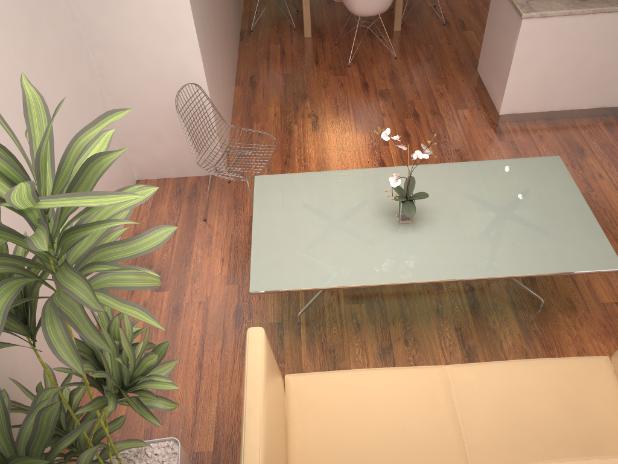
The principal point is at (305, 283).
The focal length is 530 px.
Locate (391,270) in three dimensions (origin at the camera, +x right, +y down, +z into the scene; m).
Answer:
(0.44, -0.07, 2.71)

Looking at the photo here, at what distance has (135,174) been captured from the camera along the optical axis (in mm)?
4189

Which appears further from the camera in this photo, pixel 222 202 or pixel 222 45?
pixel 222 45

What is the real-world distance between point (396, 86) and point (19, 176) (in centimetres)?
427

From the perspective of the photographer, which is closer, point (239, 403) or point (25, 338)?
point (25, 338)

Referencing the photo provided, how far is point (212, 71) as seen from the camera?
391 cm

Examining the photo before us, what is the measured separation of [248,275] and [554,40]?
284 cm

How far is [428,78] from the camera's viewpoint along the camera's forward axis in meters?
5.00

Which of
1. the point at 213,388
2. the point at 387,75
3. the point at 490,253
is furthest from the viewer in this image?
the point at 387,75

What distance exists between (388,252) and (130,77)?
7.14 ft

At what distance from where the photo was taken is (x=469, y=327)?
3131 millimetres

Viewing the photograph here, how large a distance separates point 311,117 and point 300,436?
317cm

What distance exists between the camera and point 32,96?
1.33 meters

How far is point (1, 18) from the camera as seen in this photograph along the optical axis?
2460 millimetres

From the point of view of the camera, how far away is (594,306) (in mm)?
3179

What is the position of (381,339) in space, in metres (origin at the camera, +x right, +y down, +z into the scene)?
(0.45, 0.33, 3.11)

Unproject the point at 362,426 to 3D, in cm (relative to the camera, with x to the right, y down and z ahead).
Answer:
(25, 62, 231)

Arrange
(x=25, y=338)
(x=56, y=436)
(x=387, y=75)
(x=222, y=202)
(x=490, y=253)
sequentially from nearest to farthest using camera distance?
(x=56, y=436)
(x=25, y=338)
(x=490, y=253)
(x=222, y=202)
(x=387, y=75)

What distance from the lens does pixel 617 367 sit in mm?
2435

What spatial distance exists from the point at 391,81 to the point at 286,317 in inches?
113

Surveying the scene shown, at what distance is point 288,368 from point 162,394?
72 centimetres

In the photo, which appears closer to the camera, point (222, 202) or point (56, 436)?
point (56, 436)

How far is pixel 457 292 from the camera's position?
3.31 meters
